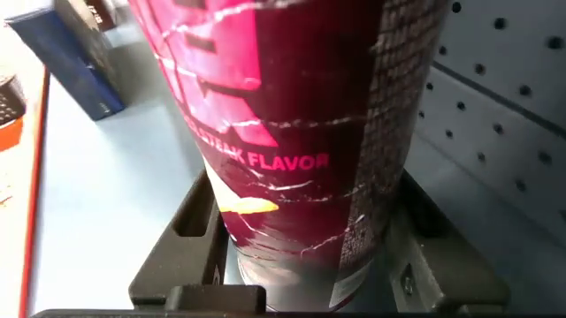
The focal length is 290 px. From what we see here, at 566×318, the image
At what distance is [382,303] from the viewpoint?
0.168 meters

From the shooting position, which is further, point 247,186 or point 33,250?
point 33,250

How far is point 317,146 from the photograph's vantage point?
2.14 inches

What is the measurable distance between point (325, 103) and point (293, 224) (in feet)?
0.115

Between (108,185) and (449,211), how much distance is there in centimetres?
28.3

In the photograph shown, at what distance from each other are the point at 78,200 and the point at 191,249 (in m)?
0.235

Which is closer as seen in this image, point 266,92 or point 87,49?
point 266,92

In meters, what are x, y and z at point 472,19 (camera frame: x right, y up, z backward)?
(0.100, 0.072, -0.151)

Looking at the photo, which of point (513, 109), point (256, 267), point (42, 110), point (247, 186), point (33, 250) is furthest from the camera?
point (42, 110)

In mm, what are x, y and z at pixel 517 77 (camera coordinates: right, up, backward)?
(118, 40, -145)

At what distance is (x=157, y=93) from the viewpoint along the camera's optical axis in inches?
13.47

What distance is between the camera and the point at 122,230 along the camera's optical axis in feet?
0.754

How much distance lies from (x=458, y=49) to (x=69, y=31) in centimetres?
29.4

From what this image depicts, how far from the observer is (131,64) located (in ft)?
1.263

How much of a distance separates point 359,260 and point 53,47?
0.296 m

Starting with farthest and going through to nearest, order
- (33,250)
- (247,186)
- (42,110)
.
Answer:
(42,110) → (33,250) → (247,186)

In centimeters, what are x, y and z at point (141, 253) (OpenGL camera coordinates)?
(-10.4, -7.2, -21.4)

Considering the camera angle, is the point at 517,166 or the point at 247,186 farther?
the point at 517,166

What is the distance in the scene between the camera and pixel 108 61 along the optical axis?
0.329 metres

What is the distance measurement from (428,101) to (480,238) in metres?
0.098

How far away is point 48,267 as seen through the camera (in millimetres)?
218

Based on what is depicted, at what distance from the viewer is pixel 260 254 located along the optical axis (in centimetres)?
8.6

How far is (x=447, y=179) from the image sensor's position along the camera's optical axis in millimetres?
209
